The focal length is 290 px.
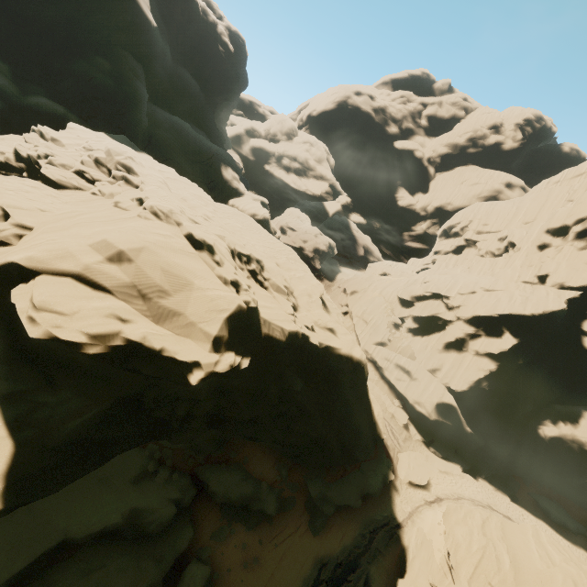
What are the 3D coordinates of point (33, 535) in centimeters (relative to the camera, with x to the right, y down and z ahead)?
(-1230, 1143, 1388)

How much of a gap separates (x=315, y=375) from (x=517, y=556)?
52.9ft

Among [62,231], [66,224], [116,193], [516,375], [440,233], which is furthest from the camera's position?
[440,233]

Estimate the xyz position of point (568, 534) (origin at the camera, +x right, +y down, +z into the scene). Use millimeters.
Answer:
(26513, 23238, 28328)

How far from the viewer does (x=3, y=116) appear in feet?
76.0

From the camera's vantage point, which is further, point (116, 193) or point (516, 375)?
point (516, 375)

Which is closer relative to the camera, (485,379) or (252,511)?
(252,511)

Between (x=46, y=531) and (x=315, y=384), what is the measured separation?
1576cm

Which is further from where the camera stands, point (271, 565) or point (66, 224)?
point (271, 565)

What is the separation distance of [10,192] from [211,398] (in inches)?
506

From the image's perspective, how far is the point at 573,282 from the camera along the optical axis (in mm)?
33812

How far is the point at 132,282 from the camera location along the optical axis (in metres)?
10.6

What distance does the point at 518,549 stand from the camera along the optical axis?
18.5 m

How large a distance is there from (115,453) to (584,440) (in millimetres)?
39281

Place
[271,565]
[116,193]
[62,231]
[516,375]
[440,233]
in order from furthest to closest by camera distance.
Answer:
[440,233]
[516,375]
[271,565]
[116,193]
[62,231]

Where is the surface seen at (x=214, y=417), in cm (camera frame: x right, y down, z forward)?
(-416, 652, 1541)

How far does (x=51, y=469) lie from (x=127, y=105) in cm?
3601

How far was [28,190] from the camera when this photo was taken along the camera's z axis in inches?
540

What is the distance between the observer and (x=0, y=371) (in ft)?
27.7

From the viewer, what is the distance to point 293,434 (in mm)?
19672

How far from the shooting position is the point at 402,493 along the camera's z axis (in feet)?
84.2

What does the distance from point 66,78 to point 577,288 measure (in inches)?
2321

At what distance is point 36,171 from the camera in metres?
16.7
